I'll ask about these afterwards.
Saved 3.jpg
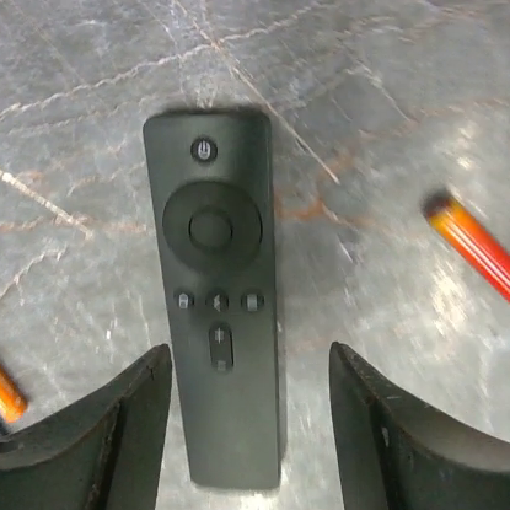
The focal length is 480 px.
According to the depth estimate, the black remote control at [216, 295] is 6 in from the camera.
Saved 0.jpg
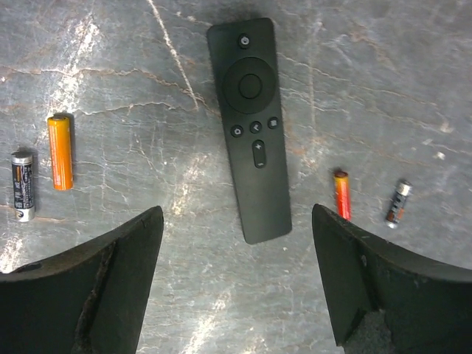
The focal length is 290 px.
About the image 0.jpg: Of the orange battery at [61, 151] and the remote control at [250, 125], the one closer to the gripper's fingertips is the remote control.
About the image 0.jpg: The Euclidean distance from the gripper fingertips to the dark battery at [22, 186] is 5 in.
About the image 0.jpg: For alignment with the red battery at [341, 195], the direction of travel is right.
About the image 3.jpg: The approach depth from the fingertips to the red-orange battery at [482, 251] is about 1 in.
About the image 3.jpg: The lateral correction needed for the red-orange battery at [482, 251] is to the right.
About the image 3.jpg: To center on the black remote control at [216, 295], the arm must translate left.
